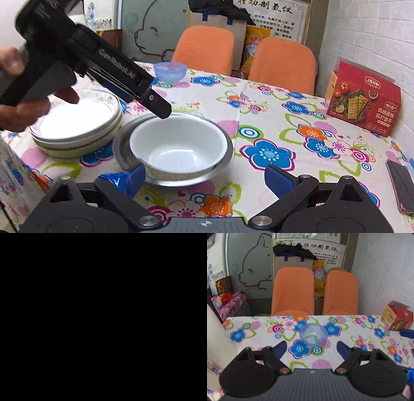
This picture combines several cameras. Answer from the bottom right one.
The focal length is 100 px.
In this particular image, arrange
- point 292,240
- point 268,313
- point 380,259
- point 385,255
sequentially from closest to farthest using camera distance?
1. point 385,255
2. point 380,259
3. point 292,240
4. point 268,313

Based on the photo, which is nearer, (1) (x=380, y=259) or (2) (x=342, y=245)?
(1) (x=380, y=259)

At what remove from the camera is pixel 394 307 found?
0.418m

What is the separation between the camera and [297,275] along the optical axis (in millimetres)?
739

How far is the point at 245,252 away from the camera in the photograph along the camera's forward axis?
2.647 ft

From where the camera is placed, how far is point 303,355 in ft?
1.020

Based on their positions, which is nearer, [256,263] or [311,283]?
[311,283]

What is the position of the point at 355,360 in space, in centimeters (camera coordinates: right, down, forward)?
(3.6, 3.6, 7.3)

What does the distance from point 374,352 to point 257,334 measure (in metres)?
0.397

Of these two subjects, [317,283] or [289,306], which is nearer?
[289,306]

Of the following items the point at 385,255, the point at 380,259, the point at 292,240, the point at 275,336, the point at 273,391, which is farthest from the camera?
the point at 292,240

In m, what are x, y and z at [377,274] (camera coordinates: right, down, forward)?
(0.637, -0.446, 0.737)

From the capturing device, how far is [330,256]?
1.053 meters

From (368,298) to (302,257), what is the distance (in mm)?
849

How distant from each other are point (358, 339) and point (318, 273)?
960 millimetres

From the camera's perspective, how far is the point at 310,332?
0.391m

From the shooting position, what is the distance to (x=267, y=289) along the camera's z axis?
126.9 centimetres

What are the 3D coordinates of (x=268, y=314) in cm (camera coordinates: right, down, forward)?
(-77.4, -6.9, 149.9)

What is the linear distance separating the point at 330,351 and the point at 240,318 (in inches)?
18.02

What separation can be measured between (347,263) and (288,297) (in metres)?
0.981

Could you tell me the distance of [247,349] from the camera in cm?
8.0

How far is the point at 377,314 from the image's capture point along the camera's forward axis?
2.637 feet

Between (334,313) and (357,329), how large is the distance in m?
0.493
